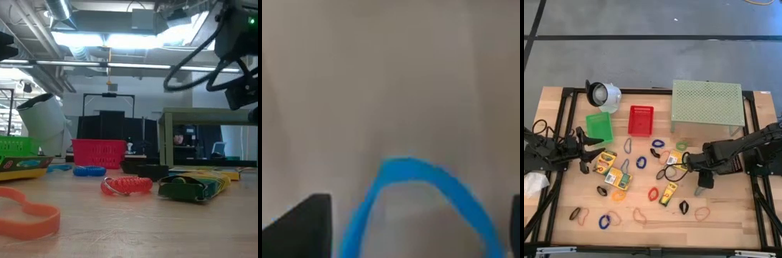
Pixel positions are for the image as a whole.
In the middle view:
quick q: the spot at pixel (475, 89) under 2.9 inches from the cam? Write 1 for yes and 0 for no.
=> 0
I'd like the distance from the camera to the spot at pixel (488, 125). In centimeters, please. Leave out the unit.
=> 11.9
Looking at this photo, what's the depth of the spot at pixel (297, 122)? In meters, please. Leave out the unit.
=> 0.117
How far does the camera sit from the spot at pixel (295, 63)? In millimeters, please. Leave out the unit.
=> 113
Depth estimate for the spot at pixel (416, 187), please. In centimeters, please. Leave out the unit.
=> 12.3
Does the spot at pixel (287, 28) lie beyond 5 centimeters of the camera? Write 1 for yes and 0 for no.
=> 1
